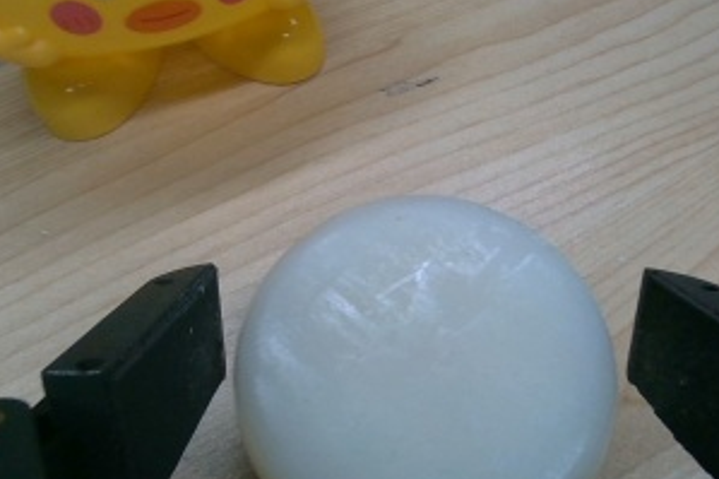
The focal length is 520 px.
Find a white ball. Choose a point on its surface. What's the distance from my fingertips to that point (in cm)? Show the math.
Where the fingertips would meet: at (419, 299), depth ≈ 11.4 cm
White ball: at (426, 367), depth ≈ 8.3 cm
Forward = object depth − fingertip depth = 8.3 − 11.4 = -3.1 cm
Right of the fingertips ≈ -0.1 cm
Down from the fingertips ≈ 0.9 cm
Total distance = √(forward² + right² + down²) = √((-3.1)² + (-0.1)² + 0.9²) = 3.2 cm
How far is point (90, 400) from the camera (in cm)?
6.1
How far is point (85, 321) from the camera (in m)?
0.124
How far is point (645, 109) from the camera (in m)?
0.161
